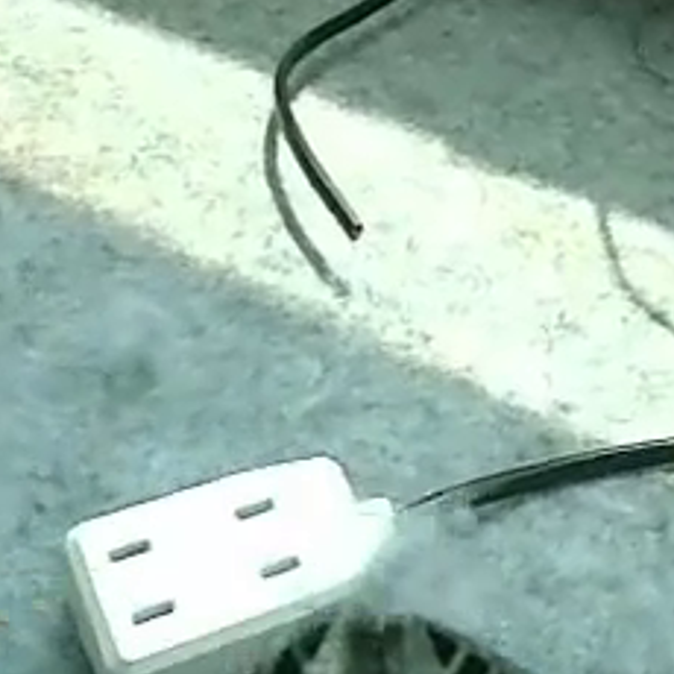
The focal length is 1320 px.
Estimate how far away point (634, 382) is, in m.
0.288
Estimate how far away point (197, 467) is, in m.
0.252
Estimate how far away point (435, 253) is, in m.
0.300
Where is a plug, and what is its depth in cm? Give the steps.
Position in the image: (209, 567)
Endpoints: (80, 628), (392, 525)
Apparent size = sqrt((392 - 80)^2 + (628 - 525)^2) = 329 px
Actual size: about 5.6 cm
Depth = focal length * actual size / apparent size = 1320 * 5.6 / 329 = 22.5 cm
